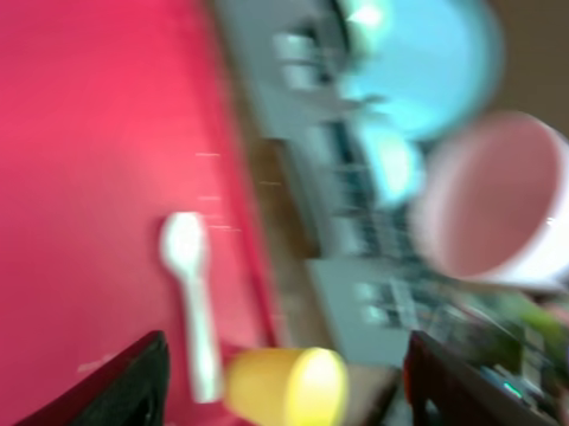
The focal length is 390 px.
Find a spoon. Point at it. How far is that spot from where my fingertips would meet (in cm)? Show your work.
Where the fingertips would meet: at (287, 350), depth ≈ 9.5 cm
Spoon: at (184, 243), depth ≈ 30.6 cm
Ahead = object depth − fingertip depth = 30.6 − 9.5 = 21.1 cm
Right of the fingertips ≈ -8.4 cm
Down from the fingertips ≈ -1.1 cm
Distance = √(ahead² + right² + down²) = √(21.1² + (-8.4)² + (-1.1)²) = 22.7 cm
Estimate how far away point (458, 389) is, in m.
0.068
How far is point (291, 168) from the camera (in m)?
0.448
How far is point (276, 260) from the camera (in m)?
0.417
